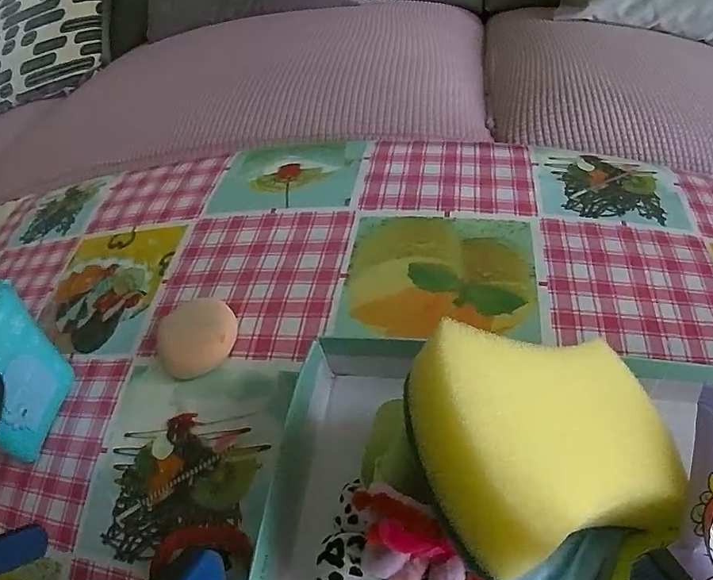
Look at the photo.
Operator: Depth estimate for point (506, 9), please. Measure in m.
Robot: 0.772 m
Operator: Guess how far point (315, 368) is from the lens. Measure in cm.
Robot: 22.6 cm
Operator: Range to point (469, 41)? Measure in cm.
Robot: 65.1 cm
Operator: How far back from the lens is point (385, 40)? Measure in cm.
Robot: 59.6 cm
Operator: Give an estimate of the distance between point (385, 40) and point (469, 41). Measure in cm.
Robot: 14.2 cm
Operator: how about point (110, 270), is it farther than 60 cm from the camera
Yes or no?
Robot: No
